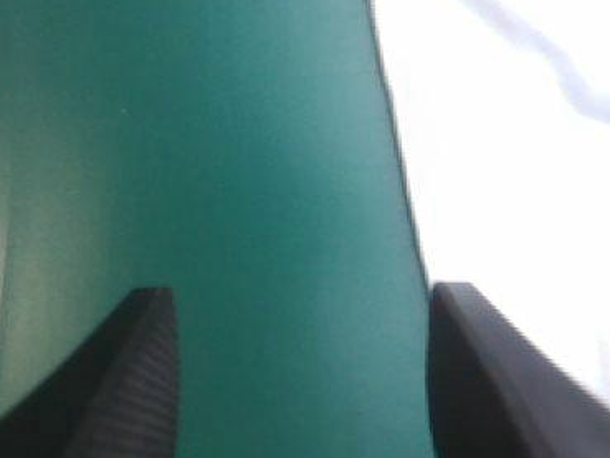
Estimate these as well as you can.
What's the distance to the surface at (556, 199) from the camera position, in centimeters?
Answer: 29.2
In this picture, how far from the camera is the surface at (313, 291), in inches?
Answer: 11.8
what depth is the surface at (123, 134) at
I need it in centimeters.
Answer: 29.0
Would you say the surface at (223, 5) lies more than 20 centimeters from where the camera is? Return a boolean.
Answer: true
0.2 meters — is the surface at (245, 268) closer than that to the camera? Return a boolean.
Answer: false
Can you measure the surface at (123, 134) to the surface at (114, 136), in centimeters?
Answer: 0.3
